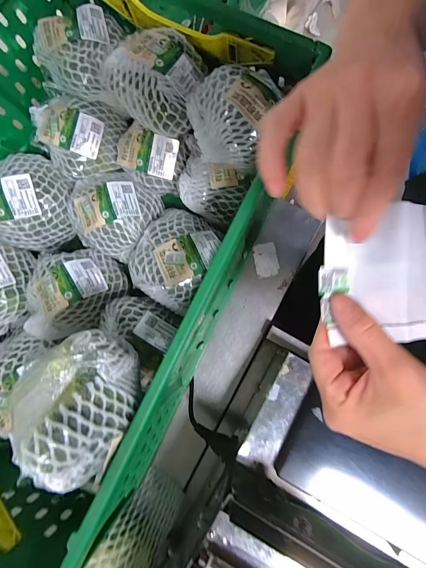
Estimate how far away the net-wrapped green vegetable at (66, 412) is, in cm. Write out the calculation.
Opposite edges: (75, 334), (75, 491)
Real size ≈ 13.8 cm
Apparent size = 491 - 334 = 157 px
Focal length ≈ 310 px
Depth = focal length · real size / apparent size = 310 · 13.8 / 157 = 27.2 cm
